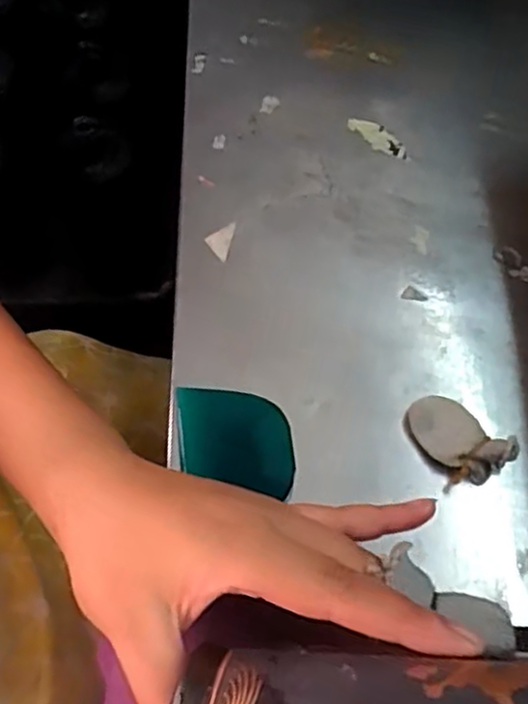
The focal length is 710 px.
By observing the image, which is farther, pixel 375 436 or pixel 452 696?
pixel 375 436

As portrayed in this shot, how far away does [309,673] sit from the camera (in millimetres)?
229

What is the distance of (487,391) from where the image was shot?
0.398m

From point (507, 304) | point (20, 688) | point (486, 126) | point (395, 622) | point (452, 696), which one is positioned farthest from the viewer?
point (486, 126)

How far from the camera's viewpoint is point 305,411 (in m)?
0.390

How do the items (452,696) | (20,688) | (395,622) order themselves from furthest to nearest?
(20,688), (395,622), (452,696)

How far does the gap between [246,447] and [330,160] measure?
0.680 feet

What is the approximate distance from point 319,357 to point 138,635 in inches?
7.78

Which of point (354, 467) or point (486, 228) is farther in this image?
point (486, 228)

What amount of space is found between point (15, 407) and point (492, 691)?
0.229 metres

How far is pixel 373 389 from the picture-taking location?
15.58 inches

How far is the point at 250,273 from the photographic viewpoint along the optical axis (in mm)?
430

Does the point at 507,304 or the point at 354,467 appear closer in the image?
the point at 354,467

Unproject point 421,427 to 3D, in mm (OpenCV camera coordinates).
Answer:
(83, 40, 376)

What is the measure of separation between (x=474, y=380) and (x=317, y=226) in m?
0.136

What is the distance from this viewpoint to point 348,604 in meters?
0.235

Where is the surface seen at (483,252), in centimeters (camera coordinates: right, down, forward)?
(13.3, -6.0, 44.2)

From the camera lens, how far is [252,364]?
0.401m

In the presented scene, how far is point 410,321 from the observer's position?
418mm

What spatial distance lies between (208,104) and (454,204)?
18.2cm

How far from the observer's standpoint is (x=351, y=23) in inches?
21.15

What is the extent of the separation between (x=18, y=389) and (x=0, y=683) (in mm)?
155

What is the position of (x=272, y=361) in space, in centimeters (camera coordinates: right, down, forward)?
(0.5, 0.6, 40.2)
